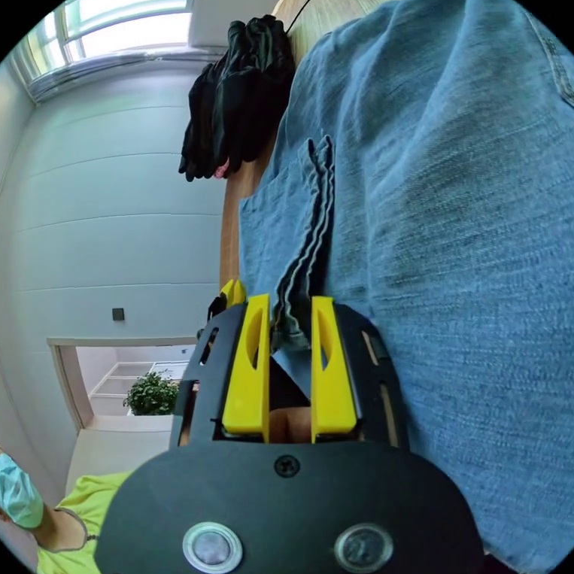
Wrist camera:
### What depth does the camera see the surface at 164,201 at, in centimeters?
about 165.8 cm

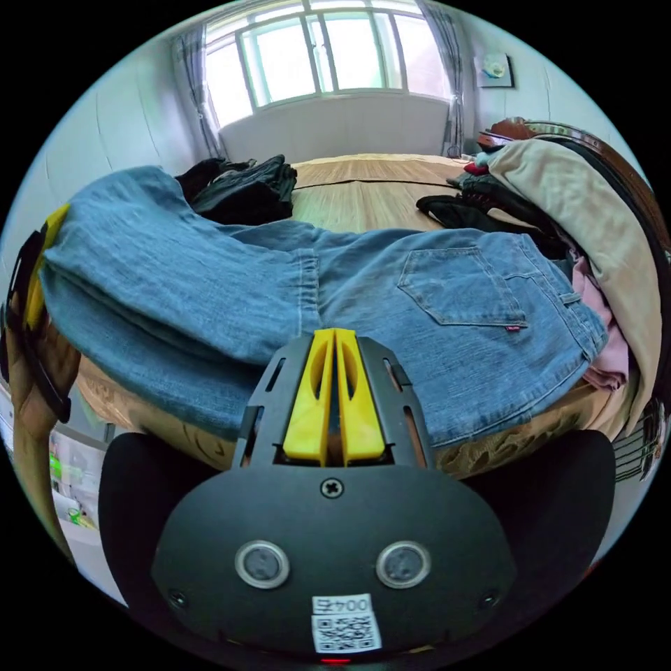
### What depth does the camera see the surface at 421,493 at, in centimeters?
about 4.3 cm

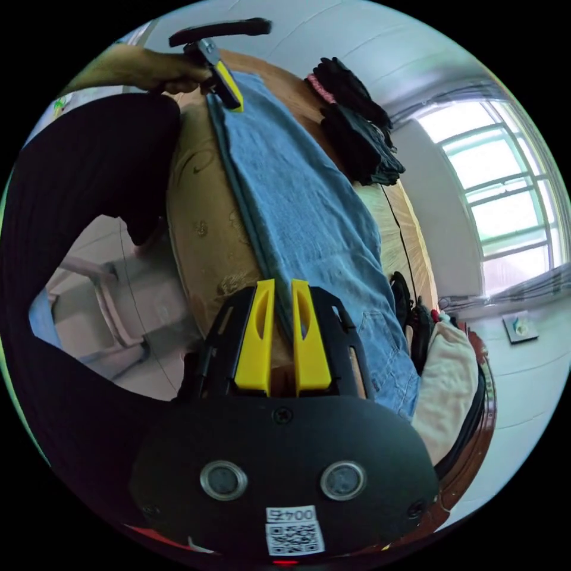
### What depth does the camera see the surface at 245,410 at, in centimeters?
about 4.7 cm

